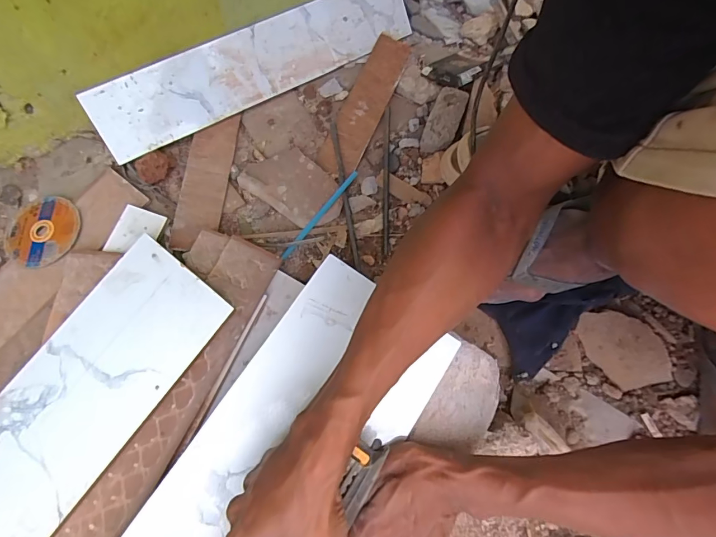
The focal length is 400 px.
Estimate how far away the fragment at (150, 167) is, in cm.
55.9
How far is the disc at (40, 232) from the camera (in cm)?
53.3
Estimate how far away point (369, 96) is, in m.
0.603
